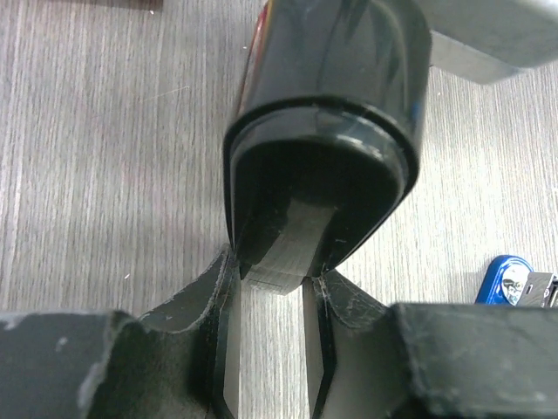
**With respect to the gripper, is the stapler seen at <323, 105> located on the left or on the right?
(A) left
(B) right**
B

